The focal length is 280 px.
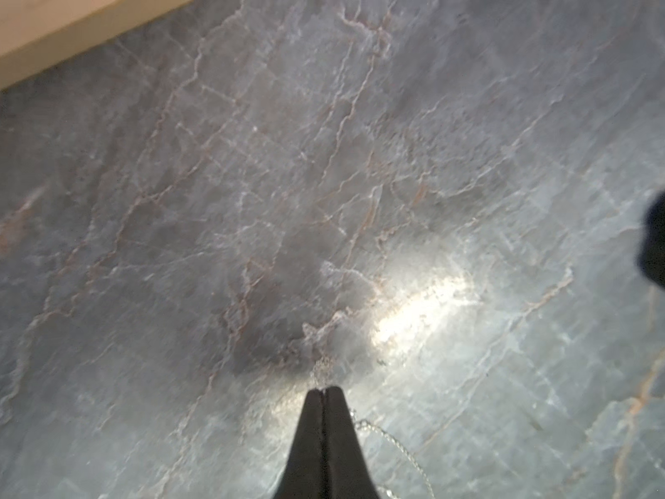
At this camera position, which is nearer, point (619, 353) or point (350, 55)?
point (350, 55)

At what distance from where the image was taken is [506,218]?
11.8 centimetres

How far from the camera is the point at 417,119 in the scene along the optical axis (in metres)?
0.110

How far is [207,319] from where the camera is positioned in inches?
4.39

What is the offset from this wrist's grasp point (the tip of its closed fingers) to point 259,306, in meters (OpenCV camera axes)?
(-0.024, -0.028, 0.017)

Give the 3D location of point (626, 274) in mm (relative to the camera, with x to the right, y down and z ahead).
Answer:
(124, 10, 126)

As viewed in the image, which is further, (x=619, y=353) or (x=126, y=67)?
(x=619, y=353)

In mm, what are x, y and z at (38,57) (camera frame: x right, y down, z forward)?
(-102, -62, 90)

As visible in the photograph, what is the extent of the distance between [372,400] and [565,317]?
88 millimetres

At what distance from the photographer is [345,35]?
104mm

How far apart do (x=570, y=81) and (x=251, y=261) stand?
141 mm

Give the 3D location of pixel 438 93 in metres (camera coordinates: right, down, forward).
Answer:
(0.040, -0.056, 0.110)

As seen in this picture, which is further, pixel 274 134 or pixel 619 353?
pixel 619 353

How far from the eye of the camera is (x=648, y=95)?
0.117 m

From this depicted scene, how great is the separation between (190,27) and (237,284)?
0.298 ft

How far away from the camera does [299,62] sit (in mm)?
103

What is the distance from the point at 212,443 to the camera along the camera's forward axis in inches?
4.64

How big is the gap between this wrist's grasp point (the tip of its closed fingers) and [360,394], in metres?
0.032

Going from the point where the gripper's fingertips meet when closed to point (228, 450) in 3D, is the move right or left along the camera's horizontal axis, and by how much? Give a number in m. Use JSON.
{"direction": "left", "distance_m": 0.040}

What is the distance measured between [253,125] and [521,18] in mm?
108

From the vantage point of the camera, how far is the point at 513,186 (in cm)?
11.7

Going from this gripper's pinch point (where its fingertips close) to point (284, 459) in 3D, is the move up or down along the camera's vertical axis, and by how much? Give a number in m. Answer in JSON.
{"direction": "down", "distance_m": 0.036}

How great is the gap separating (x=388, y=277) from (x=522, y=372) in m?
0.072

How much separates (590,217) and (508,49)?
0.235ft

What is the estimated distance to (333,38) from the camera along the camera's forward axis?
10.4cm
